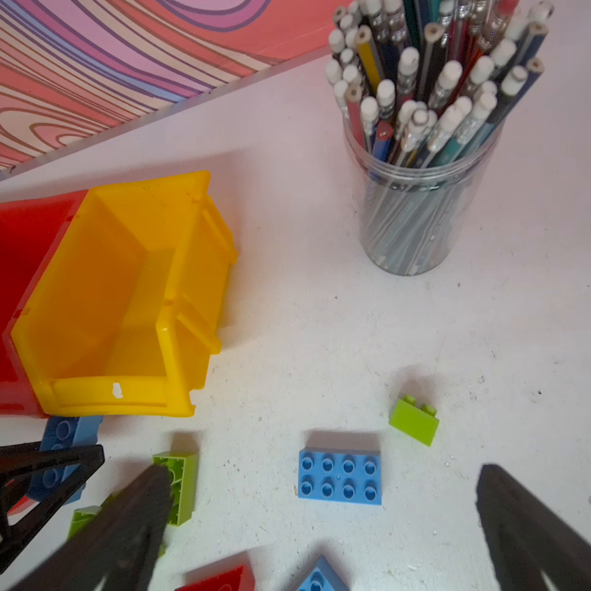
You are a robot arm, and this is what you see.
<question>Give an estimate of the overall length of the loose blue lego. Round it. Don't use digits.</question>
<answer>Six centimetres.</answer>
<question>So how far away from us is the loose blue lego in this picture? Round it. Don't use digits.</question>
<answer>Twenty-five centimetres.</answer>
